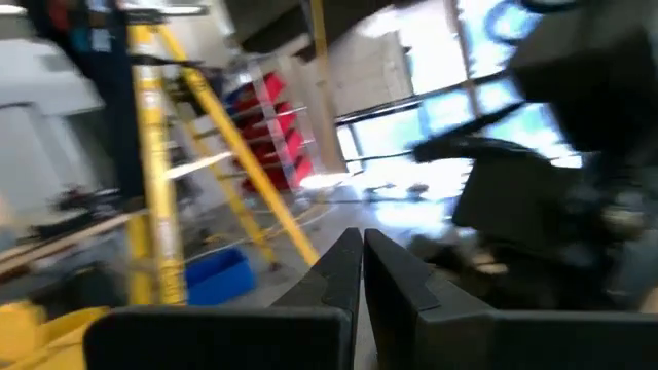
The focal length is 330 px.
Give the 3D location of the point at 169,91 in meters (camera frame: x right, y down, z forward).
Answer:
(-0.949, -0.560, 1.929)

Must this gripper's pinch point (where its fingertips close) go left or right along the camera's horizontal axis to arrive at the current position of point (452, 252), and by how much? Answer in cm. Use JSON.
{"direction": "right", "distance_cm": 5.9}

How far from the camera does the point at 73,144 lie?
2894 millimetres

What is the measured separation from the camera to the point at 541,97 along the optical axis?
0.157 m

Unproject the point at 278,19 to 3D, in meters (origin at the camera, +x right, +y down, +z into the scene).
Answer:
(-0.519, -1.634, 3.199)

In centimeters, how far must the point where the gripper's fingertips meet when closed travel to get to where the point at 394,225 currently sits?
260.4

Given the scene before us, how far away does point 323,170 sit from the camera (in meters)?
3.877

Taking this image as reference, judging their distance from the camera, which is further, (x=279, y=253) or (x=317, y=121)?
(x=317, y=121)

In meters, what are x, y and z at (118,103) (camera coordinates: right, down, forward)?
(-0.975, -0.388, 1.509)

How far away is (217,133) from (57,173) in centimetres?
184.5

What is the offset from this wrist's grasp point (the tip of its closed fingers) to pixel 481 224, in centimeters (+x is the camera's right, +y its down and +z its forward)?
(6.4, -0.1, 5.5)

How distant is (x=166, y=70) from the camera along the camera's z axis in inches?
68.61

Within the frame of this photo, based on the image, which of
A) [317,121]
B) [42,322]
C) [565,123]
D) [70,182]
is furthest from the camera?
[317,121]

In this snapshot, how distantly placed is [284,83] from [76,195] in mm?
2218

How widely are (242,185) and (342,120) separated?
128.4 centimetres

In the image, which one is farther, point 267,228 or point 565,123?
point 267,228

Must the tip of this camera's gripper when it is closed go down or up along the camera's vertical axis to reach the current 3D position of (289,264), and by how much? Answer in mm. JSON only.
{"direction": "down", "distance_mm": 548}

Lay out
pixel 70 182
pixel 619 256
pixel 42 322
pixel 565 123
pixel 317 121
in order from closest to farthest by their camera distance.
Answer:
pixel 619 256
pixel 565 123
pixel 42 322
pixel 70 182
pixel 317 121

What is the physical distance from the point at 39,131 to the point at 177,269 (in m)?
2.243

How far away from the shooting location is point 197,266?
2.390m

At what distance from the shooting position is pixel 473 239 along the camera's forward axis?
18.0 cm

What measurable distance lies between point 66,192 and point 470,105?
354.8cm

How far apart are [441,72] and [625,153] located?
317.9 cm

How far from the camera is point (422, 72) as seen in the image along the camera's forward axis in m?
3.105

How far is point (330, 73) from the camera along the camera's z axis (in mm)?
3489

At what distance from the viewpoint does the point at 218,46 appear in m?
3.473

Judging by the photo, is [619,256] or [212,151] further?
[212,151]
